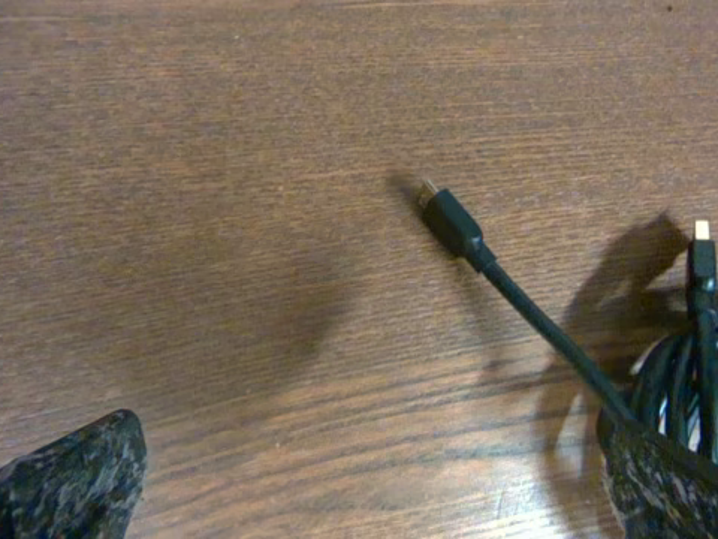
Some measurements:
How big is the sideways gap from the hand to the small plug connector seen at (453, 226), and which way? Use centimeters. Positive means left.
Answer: -2.2
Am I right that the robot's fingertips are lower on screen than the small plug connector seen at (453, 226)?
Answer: yes
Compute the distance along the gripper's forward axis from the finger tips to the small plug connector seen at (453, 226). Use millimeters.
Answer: 76
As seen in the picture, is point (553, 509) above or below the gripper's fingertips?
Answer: below
